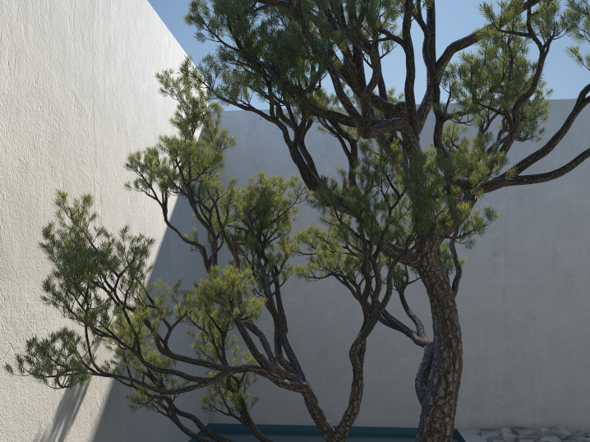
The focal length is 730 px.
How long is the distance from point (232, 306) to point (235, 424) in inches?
145

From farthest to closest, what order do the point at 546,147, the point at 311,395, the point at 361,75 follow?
the point at 311,395 > the point at 361,75 > the point at 546,147

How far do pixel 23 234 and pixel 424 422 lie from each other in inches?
74.6

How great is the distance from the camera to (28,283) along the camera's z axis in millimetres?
2890

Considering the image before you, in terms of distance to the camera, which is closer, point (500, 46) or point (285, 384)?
point (500, 46)

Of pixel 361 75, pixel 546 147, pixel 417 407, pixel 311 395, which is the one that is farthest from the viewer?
pixel 417 407

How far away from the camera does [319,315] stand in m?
6.27

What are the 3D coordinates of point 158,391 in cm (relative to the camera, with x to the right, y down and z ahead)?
(-52, 65, 270)

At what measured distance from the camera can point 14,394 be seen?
8.92ft

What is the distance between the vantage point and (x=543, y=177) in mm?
2659

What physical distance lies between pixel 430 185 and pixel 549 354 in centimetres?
402

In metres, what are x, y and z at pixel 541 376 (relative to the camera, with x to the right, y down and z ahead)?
(2.07, 1.30, 6.06)

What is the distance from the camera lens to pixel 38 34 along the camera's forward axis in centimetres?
310

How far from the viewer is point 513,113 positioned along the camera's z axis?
252cm

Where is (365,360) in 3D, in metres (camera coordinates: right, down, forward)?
(0.61, 1.20, 6.20)

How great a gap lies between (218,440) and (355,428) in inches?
115

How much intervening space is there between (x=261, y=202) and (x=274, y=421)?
2986 millimetres

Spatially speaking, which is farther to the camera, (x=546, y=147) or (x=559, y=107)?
(x=559, y=107)

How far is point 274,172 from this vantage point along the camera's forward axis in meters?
6.43

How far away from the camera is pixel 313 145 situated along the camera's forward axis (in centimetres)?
642

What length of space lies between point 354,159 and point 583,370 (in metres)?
4.03

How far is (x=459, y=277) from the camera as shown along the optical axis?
3.55m

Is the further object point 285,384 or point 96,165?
point 96,165
